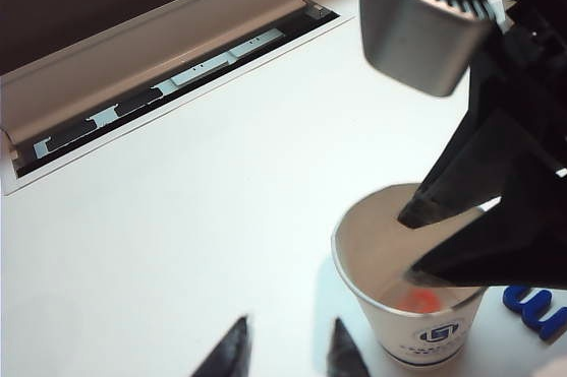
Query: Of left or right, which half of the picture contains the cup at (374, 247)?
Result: right
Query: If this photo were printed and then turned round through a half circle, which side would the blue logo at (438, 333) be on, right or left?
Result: left
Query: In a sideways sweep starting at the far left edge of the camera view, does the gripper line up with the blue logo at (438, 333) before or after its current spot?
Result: after
